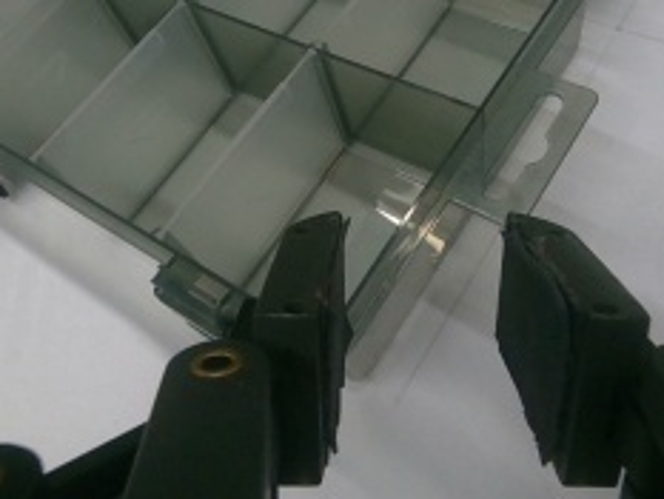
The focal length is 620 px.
1. Find the depth of the corner wall @ (x=457, y=178). I need it in m.
0.14 meters
2. Between the corner wall @ (x=457, y=178) and the surface at (x=320, y=175), what's the distance? I need it in m.
0.06 meters
3. What's the depth to the surface at (x=545, y=295)? I need it in m.
0.08 meters
4. depth from camera for the surface at (x=394, y=41)
I need it in m.
0.19 meters
5. Estimate the true distance between the surface at (x=545, y=295) and the surface at (x=408, y=223). I need it in m.
0.05 meters
